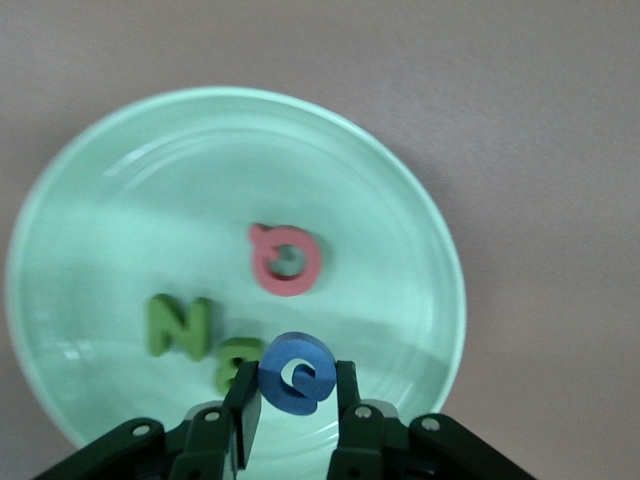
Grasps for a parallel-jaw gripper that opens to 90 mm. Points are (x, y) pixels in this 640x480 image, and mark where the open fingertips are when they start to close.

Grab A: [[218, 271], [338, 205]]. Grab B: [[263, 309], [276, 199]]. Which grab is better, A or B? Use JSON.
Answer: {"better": "B", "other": "blocked"}

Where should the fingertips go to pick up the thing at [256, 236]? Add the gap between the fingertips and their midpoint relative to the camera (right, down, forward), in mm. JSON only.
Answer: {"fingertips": [[256, 306], [313, 202]], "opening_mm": 58, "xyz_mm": [-18, 7, 183]}

